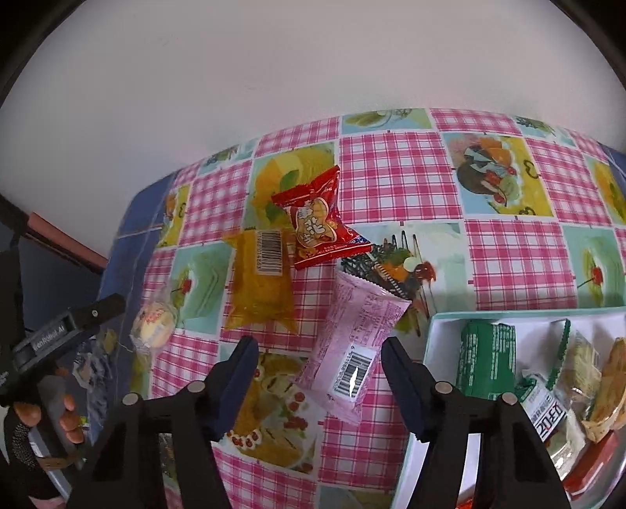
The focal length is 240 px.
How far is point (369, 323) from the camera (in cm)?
16.3
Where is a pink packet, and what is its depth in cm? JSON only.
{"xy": [352, 345], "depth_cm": 16.1}
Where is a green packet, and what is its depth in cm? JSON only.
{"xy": [487, 356], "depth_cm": 12.7}
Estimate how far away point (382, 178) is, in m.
0.232
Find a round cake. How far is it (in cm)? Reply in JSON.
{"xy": [155, 322], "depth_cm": 22.5}
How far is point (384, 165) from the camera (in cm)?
23.5
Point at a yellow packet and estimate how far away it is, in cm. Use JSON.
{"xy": [259, 282], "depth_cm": 19.2}
